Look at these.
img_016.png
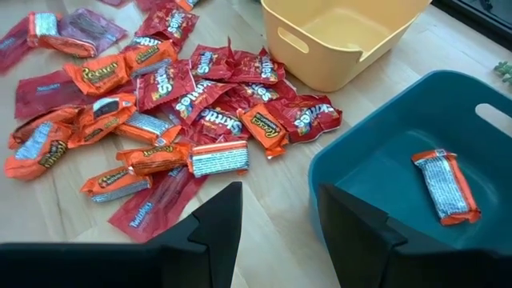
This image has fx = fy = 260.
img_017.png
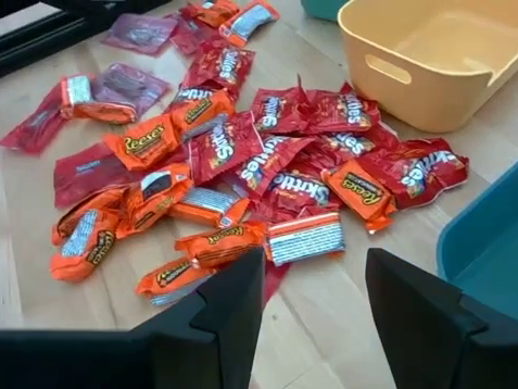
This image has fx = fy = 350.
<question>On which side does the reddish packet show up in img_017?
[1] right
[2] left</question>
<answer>1</answer>
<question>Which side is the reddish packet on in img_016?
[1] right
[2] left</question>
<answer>2</answer>
